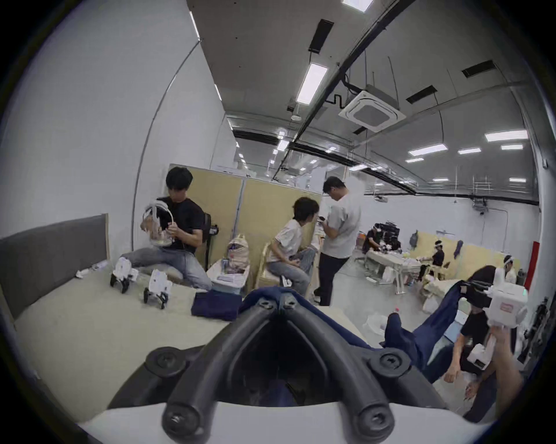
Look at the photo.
Check whether the distance from the camera to the spot at [318, 147] exceeds 300 cm. Answer yes or no.
yes
What is the distance between the camera and the spot at [346, 293]? [centimetres] Leave out the unit.
247
Depth to the spot at [263, 215], please. [centimetres] Leave out the unit.
203
